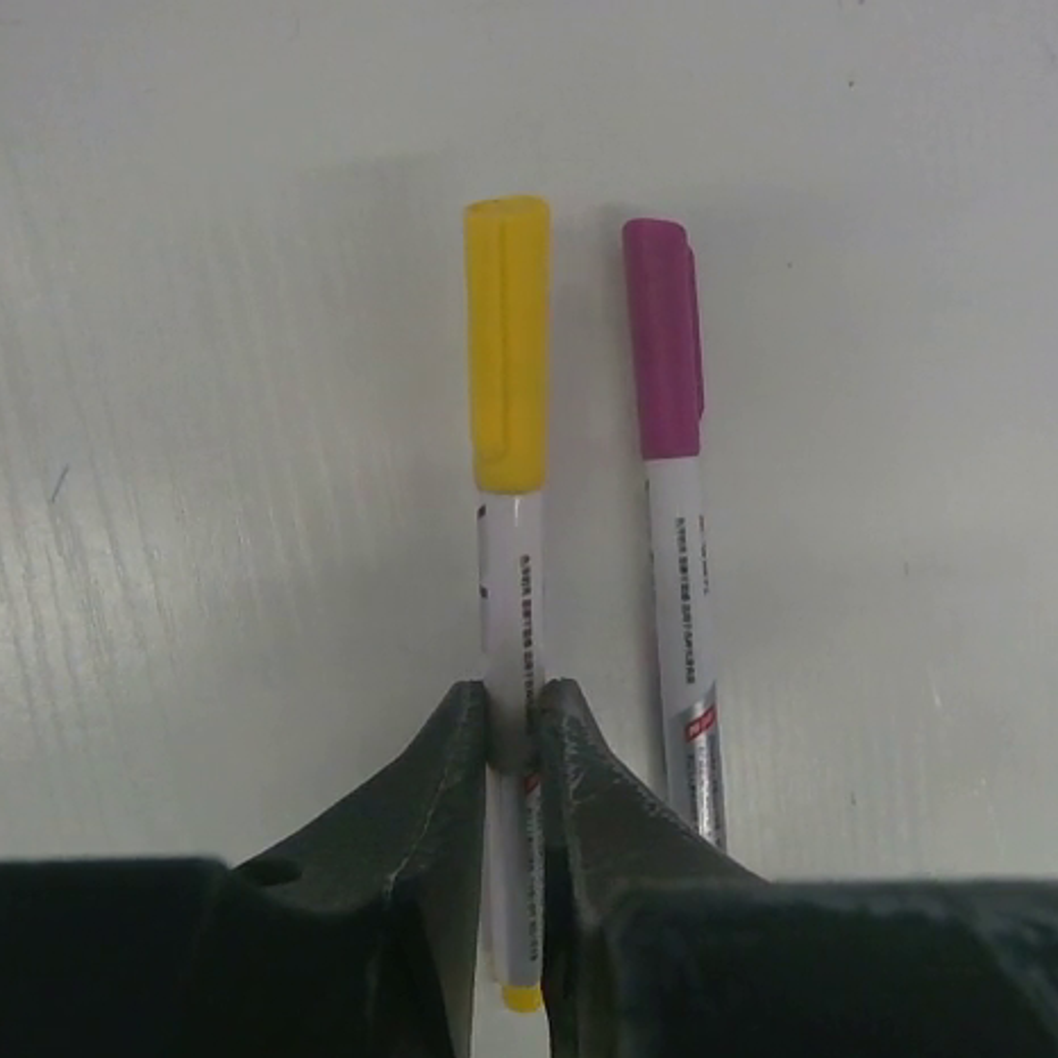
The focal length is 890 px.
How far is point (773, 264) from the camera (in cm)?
16.9
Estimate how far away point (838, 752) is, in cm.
18.3
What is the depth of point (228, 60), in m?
0.141
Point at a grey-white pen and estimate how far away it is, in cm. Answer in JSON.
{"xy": [509, 568], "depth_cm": 13.1}
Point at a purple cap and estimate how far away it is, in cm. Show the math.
Location: (661, 343)
Edges: (656, 219), (674, 457)
Size in pixels = √((674 − 656)² + (457 − 219)²) = 239 px
Real size ≈ 4.1 cm
Depth = focal length × real size ÷ size in pixels = 890 × 4.1 ÷ 239 = 15.3 cm
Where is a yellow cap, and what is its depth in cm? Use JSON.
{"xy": [507, 343], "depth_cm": 11.6}
